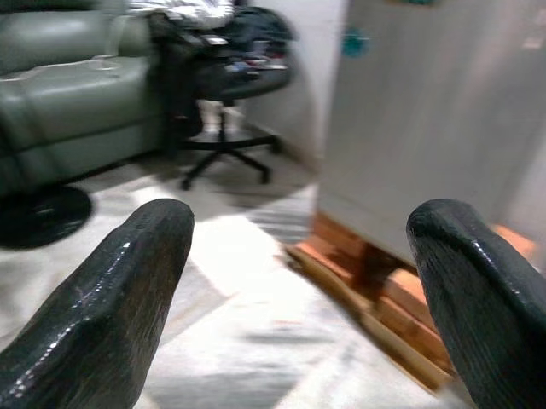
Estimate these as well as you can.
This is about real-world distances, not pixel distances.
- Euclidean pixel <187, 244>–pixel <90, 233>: 126.4 centimeters
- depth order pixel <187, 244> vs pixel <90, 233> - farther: pixel <90, 233>
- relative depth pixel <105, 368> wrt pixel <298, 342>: -83.6 centimeters
